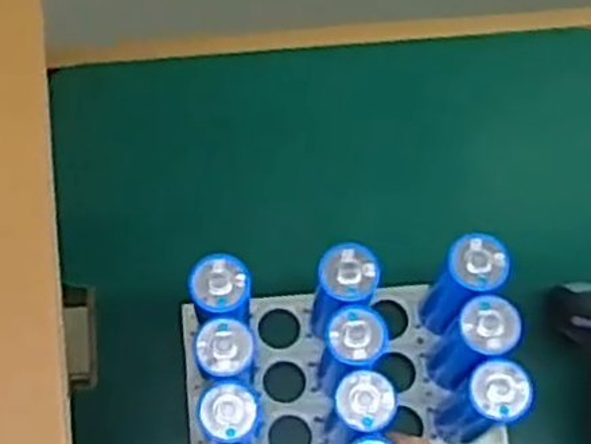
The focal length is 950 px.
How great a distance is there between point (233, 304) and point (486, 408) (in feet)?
0.567

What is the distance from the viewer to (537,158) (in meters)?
0.848

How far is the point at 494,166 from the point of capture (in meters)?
0.857

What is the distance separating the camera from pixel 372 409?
23.28 inches

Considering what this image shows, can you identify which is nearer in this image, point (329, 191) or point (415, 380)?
point (415, 380)

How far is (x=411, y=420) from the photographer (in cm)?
72.3

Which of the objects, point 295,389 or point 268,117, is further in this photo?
point 268,117

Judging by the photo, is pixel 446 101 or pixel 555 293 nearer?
pixel 555 293

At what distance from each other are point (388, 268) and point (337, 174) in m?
0.099

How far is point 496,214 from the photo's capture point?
84.5 centimetres

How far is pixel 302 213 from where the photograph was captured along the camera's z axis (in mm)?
866

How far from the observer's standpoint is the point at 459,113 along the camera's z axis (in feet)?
2.869

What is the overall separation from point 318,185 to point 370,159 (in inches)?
2.08

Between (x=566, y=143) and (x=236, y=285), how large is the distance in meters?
0.371

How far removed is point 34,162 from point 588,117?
0.522 m

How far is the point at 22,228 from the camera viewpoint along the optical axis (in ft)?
1.660

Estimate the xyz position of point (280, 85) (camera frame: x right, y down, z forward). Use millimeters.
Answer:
(-14, -124, 872)

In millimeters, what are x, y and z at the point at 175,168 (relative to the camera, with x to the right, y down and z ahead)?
(-107, -47, 848)

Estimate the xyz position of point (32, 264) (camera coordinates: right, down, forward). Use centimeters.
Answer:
(-14.0, 2.2, 49.7)

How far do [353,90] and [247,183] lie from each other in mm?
130

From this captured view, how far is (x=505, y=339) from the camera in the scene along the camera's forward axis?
0.613m
